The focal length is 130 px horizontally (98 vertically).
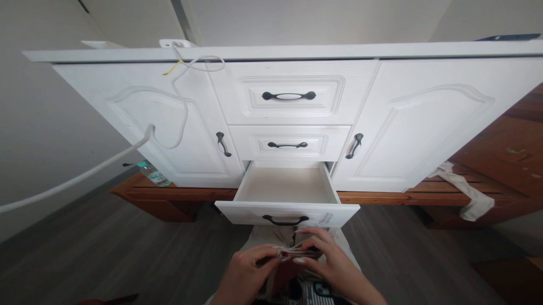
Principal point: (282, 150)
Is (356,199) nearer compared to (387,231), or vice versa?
(356,199)

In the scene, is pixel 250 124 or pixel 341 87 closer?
pixel 341 87

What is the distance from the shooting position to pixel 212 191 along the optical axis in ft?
2.396

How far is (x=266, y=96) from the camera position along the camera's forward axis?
0.344 m

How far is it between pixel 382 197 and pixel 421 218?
79.9 centimetres

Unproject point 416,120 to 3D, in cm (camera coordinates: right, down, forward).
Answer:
(40.0, -12.0, 39.4)

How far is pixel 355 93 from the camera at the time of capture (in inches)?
13.31

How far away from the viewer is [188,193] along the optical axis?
2.471 ft

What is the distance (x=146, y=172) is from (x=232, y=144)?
605 mm

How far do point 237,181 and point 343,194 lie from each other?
1.831 feet

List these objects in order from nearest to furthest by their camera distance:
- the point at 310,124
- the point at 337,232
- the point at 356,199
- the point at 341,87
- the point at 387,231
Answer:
1. the point at 341,87
2. the point at 310,124
3. the point at 337,232
4. the point at 356,199
5. the point at 387,231

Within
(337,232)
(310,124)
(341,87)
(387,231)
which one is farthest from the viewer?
(387,231)

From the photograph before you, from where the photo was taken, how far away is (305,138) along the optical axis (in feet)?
1.504

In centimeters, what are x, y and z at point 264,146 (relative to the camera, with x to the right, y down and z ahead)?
(-6.8, -1.9, 48.2)

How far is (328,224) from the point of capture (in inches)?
17.57

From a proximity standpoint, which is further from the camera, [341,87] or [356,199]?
[356,199]

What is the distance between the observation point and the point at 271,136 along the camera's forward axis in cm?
45.0

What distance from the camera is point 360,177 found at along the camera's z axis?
59.6cm

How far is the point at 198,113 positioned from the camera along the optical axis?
40.4 cm

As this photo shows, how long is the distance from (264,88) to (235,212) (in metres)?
0.480

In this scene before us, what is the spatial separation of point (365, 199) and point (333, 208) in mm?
474

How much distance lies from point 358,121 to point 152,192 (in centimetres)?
118.5

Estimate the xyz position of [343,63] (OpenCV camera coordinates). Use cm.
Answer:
(13.9, -26.4, 29.9)
